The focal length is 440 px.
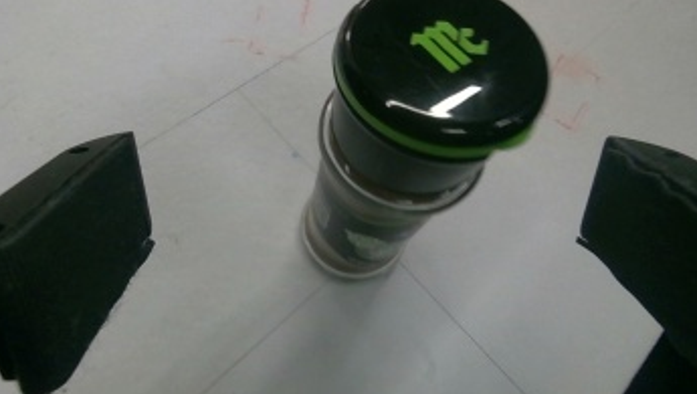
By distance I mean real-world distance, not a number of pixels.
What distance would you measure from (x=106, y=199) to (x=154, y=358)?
96 mm

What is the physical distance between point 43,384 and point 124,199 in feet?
0.10

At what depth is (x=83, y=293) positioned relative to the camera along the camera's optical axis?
0.217ft

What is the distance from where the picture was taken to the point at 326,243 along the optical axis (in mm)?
148

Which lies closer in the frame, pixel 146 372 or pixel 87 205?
pixel 87 205

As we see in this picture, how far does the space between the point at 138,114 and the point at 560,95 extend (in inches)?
8.03

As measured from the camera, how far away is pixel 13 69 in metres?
0.18

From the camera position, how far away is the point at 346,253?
0.14 metres

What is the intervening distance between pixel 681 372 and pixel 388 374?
0.12 meters

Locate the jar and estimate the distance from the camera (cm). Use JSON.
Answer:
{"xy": [396, 180], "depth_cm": 9.5}

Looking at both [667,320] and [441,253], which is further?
[441,253]

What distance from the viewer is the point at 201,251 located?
0.16 m

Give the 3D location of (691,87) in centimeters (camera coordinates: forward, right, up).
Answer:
(24.5, 19.0, 6.1)

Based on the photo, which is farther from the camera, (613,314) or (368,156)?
(613,314)

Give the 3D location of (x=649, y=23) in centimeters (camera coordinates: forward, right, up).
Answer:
(26.1, 17.9, 10.4)

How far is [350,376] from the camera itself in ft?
0.51

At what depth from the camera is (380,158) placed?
0.09m

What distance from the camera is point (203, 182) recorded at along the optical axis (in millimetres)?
175
